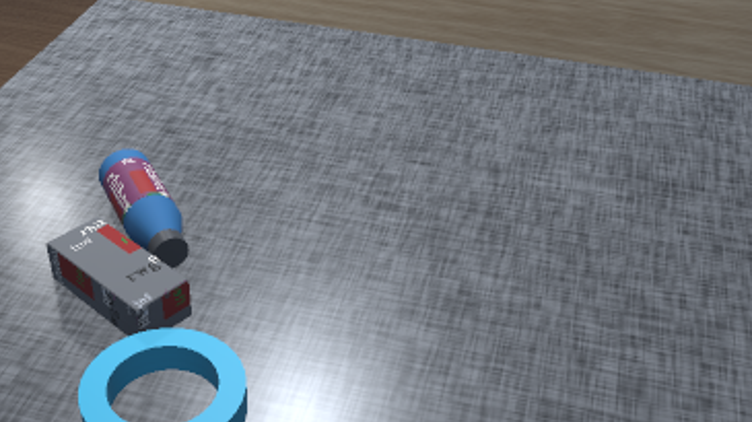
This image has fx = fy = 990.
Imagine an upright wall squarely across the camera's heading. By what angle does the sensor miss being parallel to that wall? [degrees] 36 deg
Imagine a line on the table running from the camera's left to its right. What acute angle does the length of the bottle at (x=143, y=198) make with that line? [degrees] 62 deg
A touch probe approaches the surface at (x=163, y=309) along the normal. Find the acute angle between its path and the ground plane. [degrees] 1 deg
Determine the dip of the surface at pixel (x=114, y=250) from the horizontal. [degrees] 0 deg
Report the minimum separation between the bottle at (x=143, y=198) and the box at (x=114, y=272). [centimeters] 0.6 centimetres
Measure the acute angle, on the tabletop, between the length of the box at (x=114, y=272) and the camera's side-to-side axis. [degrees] 41 deg
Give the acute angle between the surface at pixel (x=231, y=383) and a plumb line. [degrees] 90 deg
